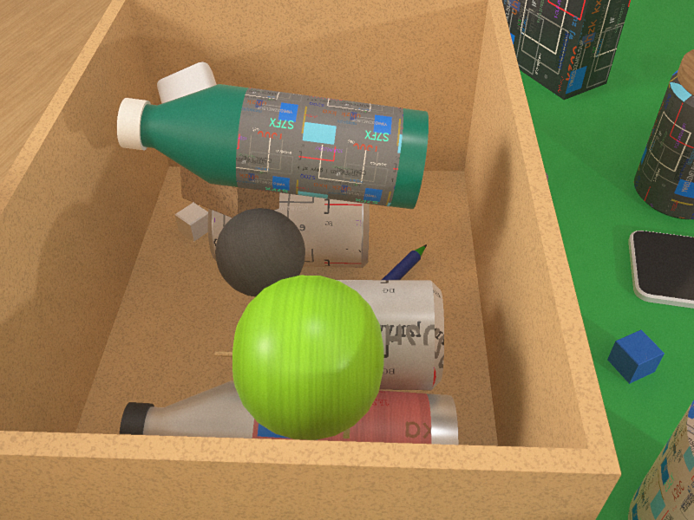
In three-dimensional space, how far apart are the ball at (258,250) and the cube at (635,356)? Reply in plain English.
Around 26.7 cm.

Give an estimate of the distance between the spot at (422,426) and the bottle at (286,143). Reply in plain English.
About 17.8 cm apart.

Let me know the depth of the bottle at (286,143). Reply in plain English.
Depth: 39.5 cm.

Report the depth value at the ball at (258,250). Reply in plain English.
That's 41.3 cm.

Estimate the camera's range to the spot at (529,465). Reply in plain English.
26.1 cm from the camera.

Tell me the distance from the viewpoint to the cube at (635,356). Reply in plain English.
I'd say 47.5 cm.

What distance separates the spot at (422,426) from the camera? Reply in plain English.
About 38.9 cm from the camera.

